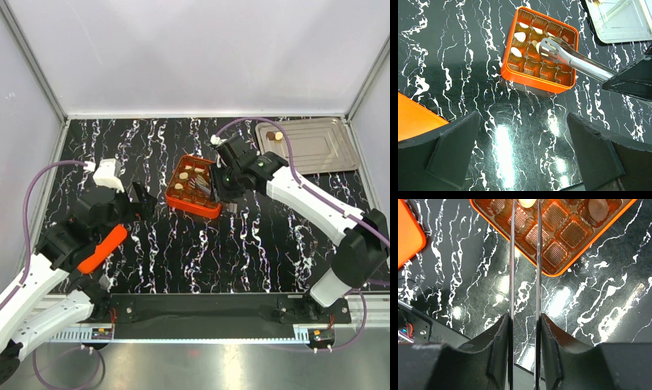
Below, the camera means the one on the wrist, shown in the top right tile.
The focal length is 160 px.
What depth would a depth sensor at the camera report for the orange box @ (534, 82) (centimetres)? approximately 37.8 cm
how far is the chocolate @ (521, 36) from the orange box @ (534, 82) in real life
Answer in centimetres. approximately 12.9 cm
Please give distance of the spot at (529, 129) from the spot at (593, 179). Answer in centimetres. approximately 29.2 cm
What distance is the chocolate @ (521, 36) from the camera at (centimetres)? approximately 40.3 cm
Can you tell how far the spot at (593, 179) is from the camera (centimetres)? approximately 9.9 cm
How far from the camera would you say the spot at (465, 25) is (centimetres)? approximately 38.9 cm
